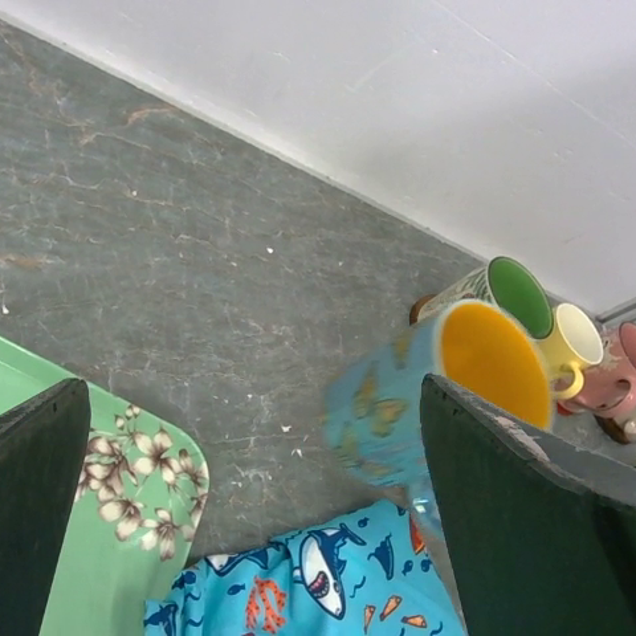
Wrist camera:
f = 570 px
Q1. To tap the orange-lined cup on the edge farthest from the gripper, which edge should the gripper aim for, right or left as seen by the camera?
A1. right

Q2. If the gripper slid straight sideways into the orange-lined cup, which side of the orange-lined cup, as the camera sees it, would take the hit, left or right?
A2. left

